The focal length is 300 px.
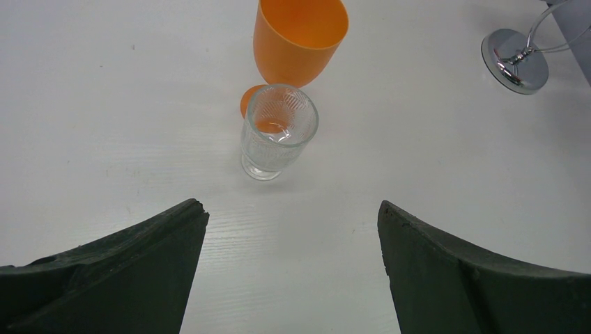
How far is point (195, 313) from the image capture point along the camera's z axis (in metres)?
0.300

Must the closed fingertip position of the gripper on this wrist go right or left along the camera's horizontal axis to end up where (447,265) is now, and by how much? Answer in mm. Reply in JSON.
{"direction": "right", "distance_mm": 42}

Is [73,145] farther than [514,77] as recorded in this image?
No

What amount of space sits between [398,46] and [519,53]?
267 millimetres

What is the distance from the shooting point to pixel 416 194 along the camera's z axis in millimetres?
426

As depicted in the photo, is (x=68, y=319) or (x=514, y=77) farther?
(x=514, y=77)

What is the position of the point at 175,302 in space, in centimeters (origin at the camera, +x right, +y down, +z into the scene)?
(-4.7, 5.0, 11.4)

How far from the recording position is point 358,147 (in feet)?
1.394

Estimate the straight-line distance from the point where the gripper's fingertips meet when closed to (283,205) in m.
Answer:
0.218

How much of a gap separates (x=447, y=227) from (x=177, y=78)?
1.357 ft

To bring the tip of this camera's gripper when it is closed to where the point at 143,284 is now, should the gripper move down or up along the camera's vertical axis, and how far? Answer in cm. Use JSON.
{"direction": "down", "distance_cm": 1.8}

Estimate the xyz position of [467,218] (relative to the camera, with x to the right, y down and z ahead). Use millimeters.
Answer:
(246, 69, 438)

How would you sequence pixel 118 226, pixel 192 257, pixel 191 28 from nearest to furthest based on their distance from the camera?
pixel 192 257 → pixel 118 226 → pixel 191 28

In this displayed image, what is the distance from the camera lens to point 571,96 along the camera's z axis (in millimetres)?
622

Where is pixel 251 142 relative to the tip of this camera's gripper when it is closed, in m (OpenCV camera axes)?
(-0.040, -0.043, 0.132)

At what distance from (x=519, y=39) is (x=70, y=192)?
0.799 meters

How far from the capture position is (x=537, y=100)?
584mm

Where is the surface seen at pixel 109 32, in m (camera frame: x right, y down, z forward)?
(-0.239, -0.174, 0.376)

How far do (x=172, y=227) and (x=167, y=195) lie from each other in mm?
241

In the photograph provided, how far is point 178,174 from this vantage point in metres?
0.342

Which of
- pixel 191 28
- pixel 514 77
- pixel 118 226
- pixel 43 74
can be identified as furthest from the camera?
pixel 514 77

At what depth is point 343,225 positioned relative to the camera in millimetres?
379

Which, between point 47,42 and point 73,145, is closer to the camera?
point 73,145

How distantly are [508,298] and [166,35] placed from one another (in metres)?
0.453

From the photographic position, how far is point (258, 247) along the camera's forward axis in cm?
34.0

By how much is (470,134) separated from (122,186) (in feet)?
1.671

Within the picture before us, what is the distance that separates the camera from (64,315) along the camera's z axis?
6.2 centimetres
